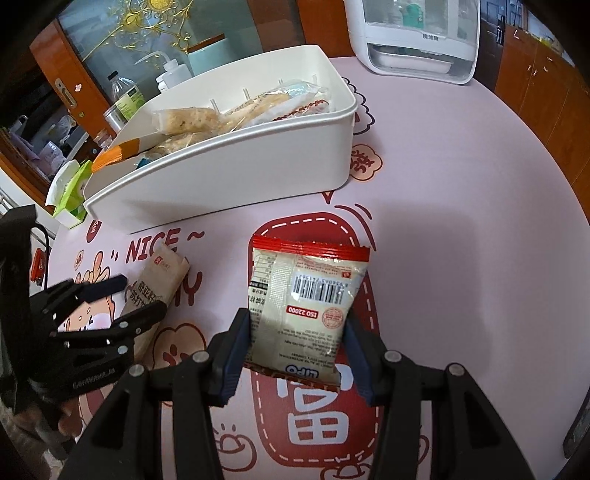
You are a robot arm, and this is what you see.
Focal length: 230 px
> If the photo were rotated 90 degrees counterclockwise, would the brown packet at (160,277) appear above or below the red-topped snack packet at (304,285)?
Below
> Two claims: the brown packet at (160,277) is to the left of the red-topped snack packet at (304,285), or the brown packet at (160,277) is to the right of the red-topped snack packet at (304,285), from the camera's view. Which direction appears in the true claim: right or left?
Left
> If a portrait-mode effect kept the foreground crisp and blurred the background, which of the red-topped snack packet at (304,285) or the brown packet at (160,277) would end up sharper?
The red-topped snack packet
